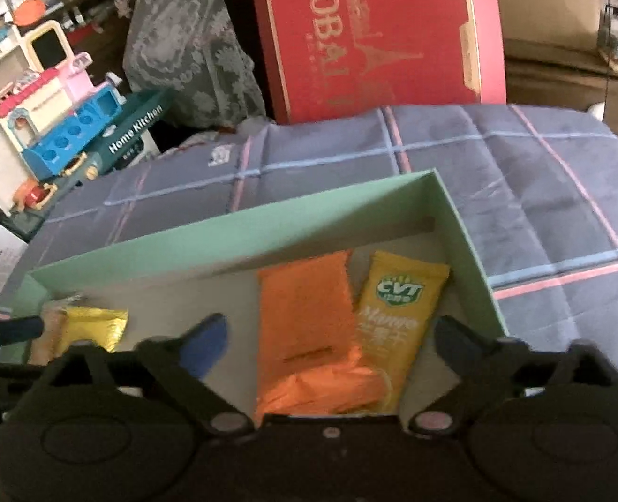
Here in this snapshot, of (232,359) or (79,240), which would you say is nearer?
(232,359)

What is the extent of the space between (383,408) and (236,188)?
25.7 cm

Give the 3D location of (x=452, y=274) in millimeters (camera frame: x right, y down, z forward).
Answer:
(91, 16, 208)

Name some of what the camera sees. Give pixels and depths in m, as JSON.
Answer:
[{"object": "mango pouch", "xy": [397, 314], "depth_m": 0.199}, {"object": "orange packet", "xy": [307, 314], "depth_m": 0.203}, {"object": "green box", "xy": [242, 225], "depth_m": 0.235}]

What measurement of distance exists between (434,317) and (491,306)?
58 millimetres

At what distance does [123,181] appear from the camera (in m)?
0.426

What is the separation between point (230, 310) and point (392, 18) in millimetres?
400

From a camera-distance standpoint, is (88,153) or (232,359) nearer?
(232,359)

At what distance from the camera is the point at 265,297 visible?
0.221 m

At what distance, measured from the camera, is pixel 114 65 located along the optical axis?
0.879 m

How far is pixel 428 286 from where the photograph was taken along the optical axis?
206 millimetres

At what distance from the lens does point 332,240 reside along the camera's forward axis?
0.808 ft

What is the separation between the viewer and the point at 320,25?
401 mm

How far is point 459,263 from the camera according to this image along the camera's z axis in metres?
0.188

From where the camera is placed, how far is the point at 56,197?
0.608 meters

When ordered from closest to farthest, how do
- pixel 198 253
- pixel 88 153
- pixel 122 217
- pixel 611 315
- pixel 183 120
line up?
pixel 611 315
pixel 198 253
pixel 122 217
pixel 88 153
pixel 183 120

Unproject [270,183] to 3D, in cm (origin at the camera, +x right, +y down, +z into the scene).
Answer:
(-3.8, -6.6, 33.4)

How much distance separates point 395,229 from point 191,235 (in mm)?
145
